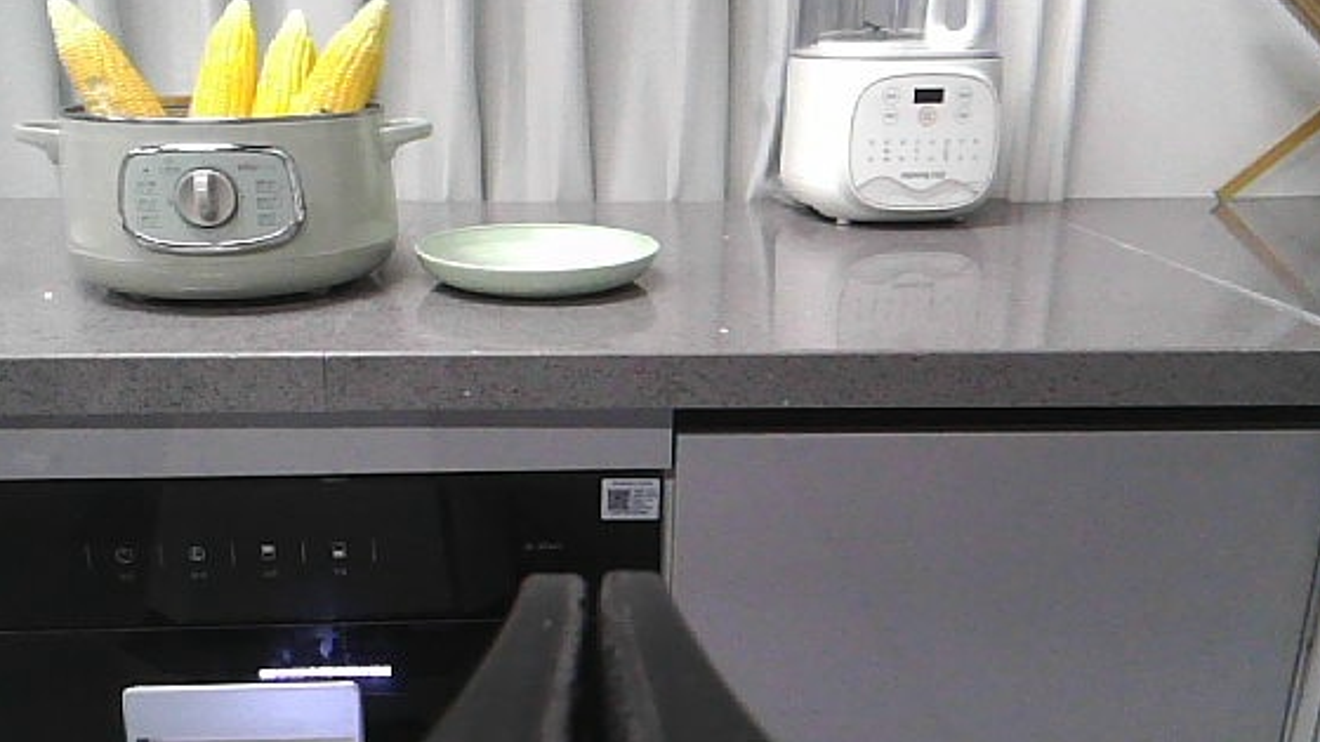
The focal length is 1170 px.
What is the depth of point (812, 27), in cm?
124.7
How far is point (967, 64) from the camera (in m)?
1.13
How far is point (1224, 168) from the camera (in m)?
1.37
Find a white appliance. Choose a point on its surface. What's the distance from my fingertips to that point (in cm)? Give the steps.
Where the fingertips would meet: pixel (599, 660), depth ≈ 12.0 cm
White appliance: pixel (896, 38), depth ≈ 117.3 cm
Forward = object depth − fingertip depth = 117.3 − 12.0 = 105.3 cm
Right of the fingertips ≈ 29.8 cm
Down from the fingertips ≈ -36.0 cm
Total distance = √(forward² + right² + down²) = √(105.3² + 29.8² + (-36.0)²) = 115.2 cm
